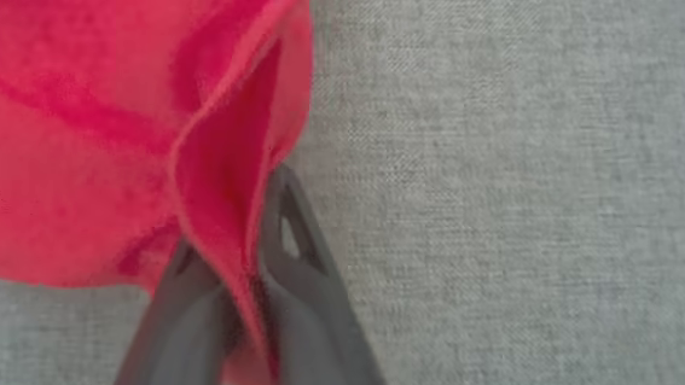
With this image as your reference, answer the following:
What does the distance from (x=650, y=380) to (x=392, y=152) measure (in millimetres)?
69

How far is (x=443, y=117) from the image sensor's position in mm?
130

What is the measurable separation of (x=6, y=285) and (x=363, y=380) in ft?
0.277

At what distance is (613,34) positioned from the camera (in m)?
0.140

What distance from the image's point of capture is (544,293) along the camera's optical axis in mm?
127

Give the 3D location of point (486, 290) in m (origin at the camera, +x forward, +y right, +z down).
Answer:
(0.126, 0.029, 0.020)

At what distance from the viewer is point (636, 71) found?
139 millimetres

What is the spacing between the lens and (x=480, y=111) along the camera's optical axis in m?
0.132

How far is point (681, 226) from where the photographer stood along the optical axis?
0.440 ft

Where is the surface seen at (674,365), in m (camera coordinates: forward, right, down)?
(0.129, 0.067, 0.035)

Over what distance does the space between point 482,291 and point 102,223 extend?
78mm

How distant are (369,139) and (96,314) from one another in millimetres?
67

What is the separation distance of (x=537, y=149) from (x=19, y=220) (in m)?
0.110

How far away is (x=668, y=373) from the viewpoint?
129mm

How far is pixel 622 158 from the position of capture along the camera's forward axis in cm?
13.5

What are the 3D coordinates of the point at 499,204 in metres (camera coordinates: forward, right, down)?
(0.129, 0.032, 0.002)

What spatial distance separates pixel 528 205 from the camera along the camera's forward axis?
130 millimetres

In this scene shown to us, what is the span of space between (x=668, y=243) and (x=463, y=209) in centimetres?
4.4
